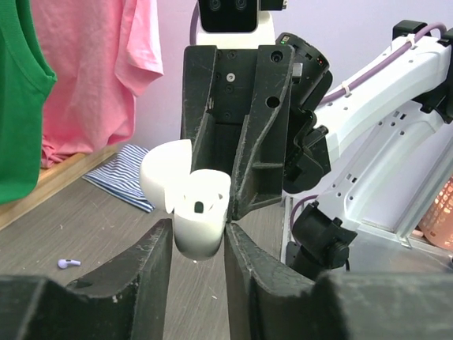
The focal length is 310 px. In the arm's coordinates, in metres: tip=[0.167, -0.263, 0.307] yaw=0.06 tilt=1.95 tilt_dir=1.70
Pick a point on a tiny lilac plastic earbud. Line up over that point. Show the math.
Tiny lilac plastic earbud: pixel (62, 262)
Spot straight below the gripper: (195, 226)
Error right in the picture ≈ -0.166 m
Error up in the picture ≈ 0.240 m (as if seen from straight overhead; perspective puts the point's pixel below the landing spot)
Picture right, in the arm's axes = (cos(yaw), sin(yaw)) = (cos(0.06), sin(0.06)) = (0.998, 0.060)
Picture up, in the arm's axes = (-sin(yaw), cos(yaw)) = (-0.060, 0.998)
Move = error right × picture right + error up × picture up = -0.166 × (0.998, 0.060) + 0.240 × (-0.060, 0.998) = (-0.180, 0.230) m
New position = tip + move = (0.167, -0.263) + (-0.180, 0.230) = (-0.013, -0.033) m
Length of the move = √((-0.180)² + 0.230²) = 0.292 m
Already lined up (within 0.02 m)? 0.292 ≥ 0.02, so no
